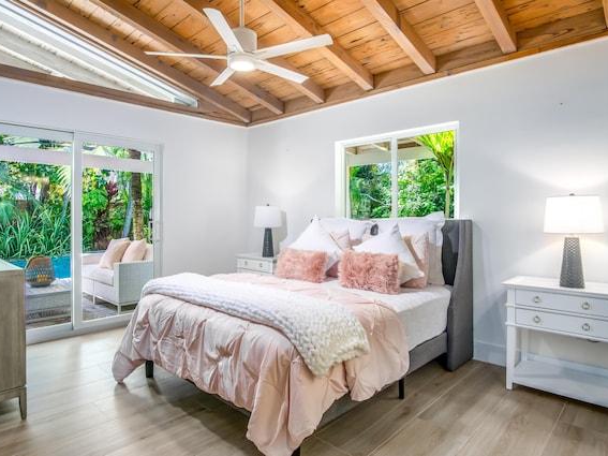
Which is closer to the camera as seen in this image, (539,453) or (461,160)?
(539,453)

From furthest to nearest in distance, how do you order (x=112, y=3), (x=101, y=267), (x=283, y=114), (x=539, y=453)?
1. (x=283, y=114)
2. (x=101, y=267)
3. (x=112, y=3)
4. (x=539, y=453)

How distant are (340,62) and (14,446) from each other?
11.7 ft

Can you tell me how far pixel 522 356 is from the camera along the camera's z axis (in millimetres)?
3125

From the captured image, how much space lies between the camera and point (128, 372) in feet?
8.92

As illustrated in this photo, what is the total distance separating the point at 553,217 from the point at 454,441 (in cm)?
160

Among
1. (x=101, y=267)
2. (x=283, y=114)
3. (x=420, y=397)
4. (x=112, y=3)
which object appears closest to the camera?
(x=420, y=397)

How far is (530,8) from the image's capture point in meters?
2.79

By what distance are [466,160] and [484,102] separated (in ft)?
1.62

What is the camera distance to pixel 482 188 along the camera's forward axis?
11.0 ft

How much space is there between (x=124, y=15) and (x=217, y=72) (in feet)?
3.44

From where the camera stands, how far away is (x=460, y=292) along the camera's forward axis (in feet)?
10.3

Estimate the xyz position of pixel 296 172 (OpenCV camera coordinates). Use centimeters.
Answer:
(-10, -70, 484)

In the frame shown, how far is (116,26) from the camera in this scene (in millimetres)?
3595

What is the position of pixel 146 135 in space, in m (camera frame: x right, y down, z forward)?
(-1.81, -1.06, 4.39)

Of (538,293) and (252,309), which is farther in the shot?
(538,293)

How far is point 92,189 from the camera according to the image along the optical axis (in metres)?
4.04

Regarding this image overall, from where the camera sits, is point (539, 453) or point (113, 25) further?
point (113, 25)

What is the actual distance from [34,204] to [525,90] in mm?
4483

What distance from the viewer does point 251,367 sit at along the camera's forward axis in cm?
188

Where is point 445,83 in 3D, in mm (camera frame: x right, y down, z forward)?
(1280, -1312, 3542)

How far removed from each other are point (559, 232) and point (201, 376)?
2451 millimetres

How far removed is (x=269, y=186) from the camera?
203 inches
